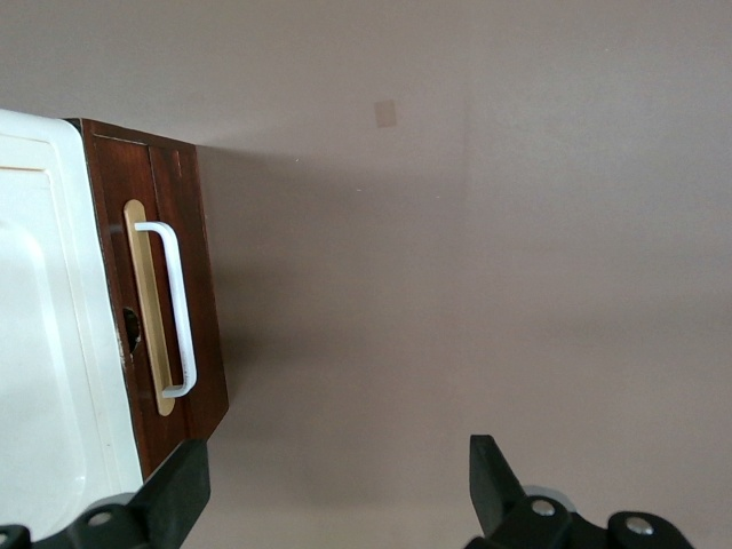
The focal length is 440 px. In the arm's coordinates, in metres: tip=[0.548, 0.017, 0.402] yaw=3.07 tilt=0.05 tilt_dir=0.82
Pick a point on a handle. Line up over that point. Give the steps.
Handle: at (164, 229)
Spot straight below the gripper: (368, 256)
Gap right in the image ~ -0.177 m
Gap up in the image ~ 0.050 m
Image right, in the arm's axes = (cos(yaw), sin(yaw)) = (cos(3.07), sin(3.07)) = (-0.997, 0.072)
Image up, in the arm's axes = (-sin(yaw), cos(yaw)) = (-0.072, -0.997)
Move = gap right * image right + gap up * image up = -0.177 * (-0.997, 0.072) + 0.050 * (-0.072, -0.997) = (0.173, -0.063) m
Target = tip + move = (0.548, 0.017) + (0.173, -0.063) = (0.721, -0.046) m
Distance to move = sqrt(0.173**2 + (-0.063)**2) = 0.184 m
Lined up to begin with (within 0.02 m)? 0.184 >= 0.02, so no
